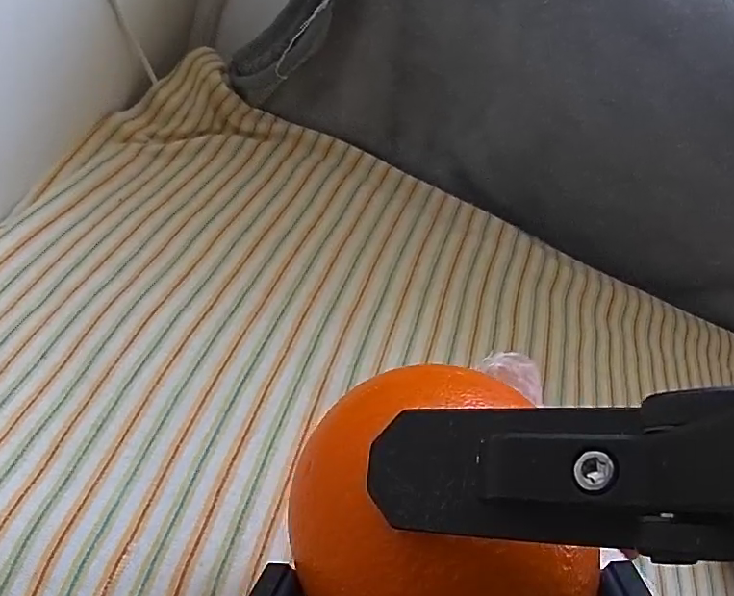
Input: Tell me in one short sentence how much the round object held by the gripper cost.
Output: The photo can't show what it cost.
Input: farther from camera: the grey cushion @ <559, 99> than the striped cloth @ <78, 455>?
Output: Yes.
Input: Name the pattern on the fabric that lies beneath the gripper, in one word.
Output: Striped
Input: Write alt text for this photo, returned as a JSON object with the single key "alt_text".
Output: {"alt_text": "A black gripper holding a round orange object above a striped cloth, with a dark grey fabric item behind it."}
